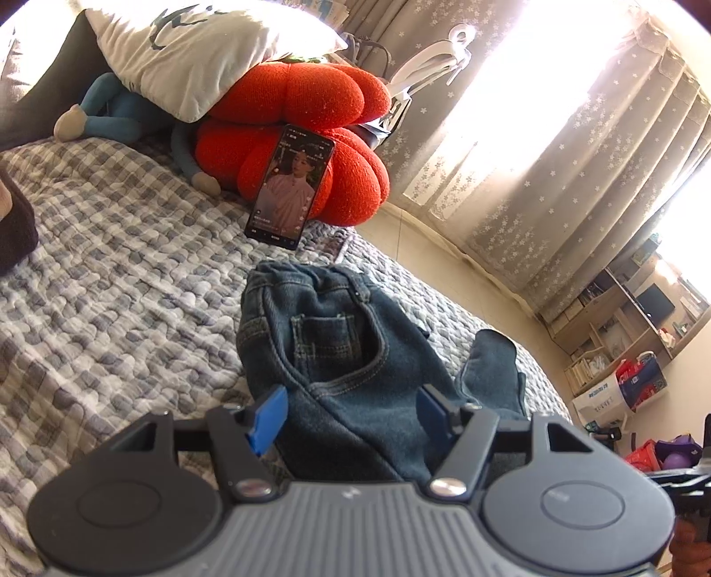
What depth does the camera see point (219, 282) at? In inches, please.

The depth is 13.2 in.

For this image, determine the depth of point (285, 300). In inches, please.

The camera is 7.6 in from point (285, 300).

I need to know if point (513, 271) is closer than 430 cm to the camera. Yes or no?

Yes.

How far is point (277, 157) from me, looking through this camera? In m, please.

Roughly 0.398 m.

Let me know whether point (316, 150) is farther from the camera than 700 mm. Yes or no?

No.

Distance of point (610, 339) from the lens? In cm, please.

It's about 192.0 cm away.

